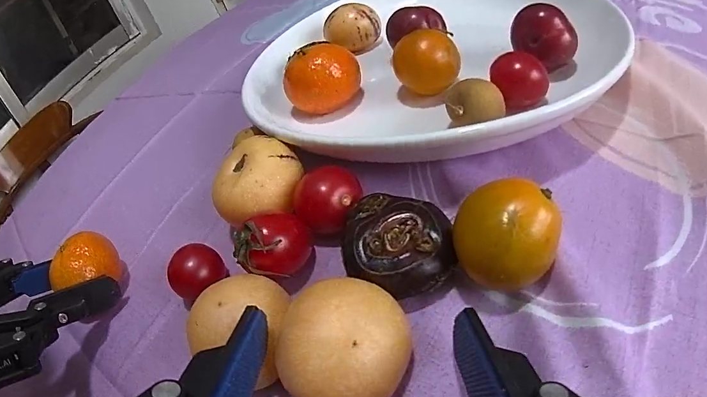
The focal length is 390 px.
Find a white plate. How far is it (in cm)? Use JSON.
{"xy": [386, 125], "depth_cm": 21.0}
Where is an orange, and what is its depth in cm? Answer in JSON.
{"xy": [322, 73], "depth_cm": 21.0}
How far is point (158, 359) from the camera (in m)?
0.160
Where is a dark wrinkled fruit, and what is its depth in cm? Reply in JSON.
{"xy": [396, 240], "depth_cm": 14.0}
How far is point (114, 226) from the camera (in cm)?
25.1
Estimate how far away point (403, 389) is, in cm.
12.3
